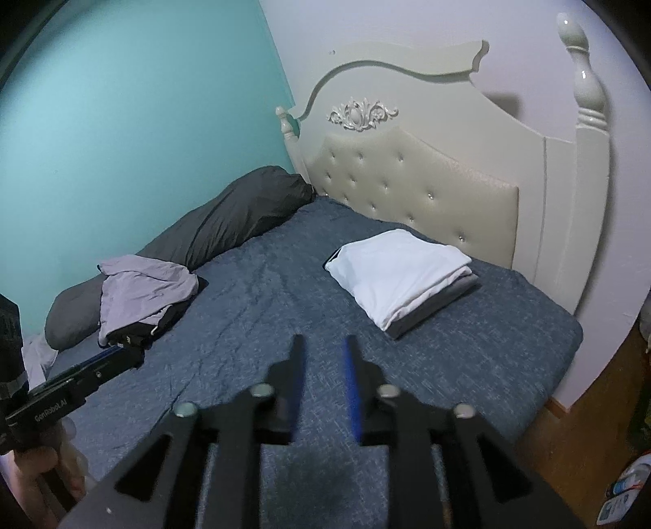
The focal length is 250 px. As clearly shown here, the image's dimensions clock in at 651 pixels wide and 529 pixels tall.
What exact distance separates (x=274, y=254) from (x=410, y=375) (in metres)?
0.732

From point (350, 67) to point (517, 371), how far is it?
34.59 inches

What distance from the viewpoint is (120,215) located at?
3.391 ft

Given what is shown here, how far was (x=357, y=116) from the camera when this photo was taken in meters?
0.689

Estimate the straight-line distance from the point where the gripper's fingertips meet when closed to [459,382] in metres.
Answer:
0.347

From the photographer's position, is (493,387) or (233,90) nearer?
(493,387)

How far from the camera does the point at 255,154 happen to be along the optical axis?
1252 mm

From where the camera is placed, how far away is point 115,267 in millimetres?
957

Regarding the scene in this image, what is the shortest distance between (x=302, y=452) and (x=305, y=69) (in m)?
1.420

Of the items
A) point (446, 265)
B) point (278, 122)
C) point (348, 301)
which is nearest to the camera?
point (446, 265)

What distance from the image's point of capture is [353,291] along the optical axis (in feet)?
1.772

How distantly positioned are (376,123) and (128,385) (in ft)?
3.749

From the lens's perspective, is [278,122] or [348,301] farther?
[278,122]

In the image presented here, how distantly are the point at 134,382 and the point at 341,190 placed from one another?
1098mm

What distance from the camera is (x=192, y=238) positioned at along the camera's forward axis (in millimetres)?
1054

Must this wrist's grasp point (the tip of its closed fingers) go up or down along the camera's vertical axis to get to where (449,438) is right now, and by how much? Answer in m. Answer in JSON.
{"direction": "down", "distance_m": 0.018}

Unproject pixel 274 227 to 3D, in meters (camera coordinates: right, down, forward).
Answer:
(-0.232, -0.238, 1.168)

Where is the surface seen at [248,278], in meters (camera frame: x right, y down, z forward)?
(-0.275, 0.006, 0.892)

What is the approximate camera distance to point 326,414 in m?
0.402

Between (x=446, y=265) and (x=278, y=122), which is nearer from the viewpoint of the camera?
(x=446, y=265)

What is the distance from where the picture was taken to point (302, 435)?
1.240 feet

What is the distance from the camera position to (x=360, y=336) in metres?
0.523

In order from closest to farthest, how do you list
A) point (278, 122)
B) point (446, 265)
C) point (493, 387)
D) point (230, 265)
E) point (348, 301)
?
point (493, 387) → point (446, 265) → point (348, 301) → point (230, 265) → point (278, 122)

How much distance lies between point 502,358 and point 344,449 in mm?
313

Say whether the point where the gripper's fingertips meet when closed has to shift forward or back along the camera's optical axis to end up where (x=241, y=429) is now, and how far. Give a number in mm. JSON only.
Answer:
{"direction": "back", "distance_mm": 65}

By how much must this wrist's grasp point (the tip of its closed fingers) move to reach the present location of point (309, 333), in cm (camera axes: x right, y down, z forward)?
(-3.4, 9.9, 45.7)

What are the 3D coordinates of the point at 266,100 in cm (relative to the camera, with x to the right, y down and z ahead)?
(-32.2, -100.0, 112.6)
